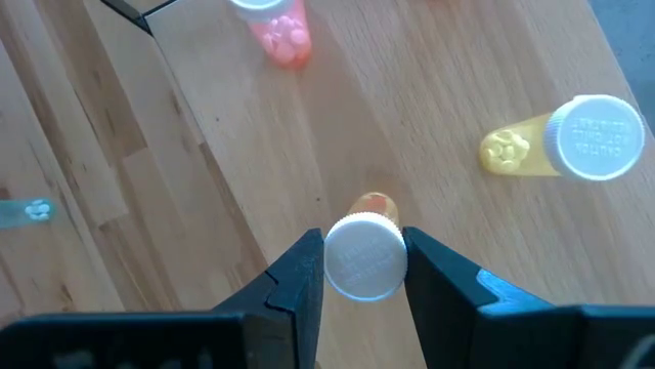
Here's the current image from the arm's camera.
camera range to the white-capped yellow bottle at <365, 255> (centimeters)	10
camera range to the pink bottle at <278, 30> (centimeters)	15
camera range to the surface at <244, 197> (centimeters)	16
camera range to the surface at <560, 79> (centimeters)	16
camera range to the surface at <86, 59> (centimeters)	31
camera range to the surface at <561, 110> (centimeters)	10
